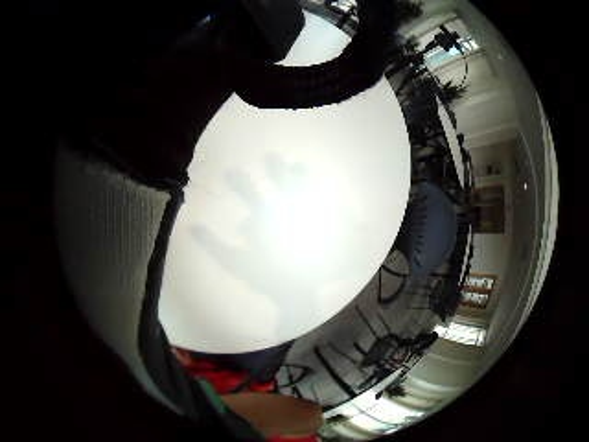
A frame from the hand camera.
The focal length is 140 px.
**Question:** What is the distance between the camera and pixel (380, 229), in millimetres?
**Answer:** 282 mm

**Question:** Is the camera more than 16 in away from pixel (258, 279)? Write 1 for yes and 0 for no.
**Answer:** 0

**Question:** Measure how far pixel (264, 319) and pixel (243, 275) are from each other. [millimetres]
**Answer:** 84 mm

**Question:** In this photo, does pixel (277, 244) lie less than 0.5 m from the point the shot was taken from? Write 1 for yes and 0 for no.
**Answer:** 1

